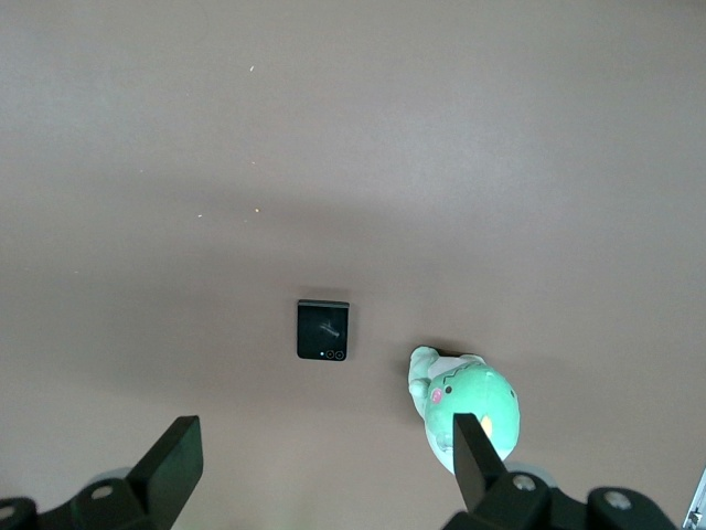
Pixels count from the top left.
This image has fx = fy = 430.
- how far is the green plush toy at column 447, row 385 in front of gripper along the direction its pointing
(a) 14.4 centimetres (b) 28.6 centimetres
- b
- You're trying to reach the green plush toy at column 447, row 385. Move left or right?
(a) right (b) left
- a
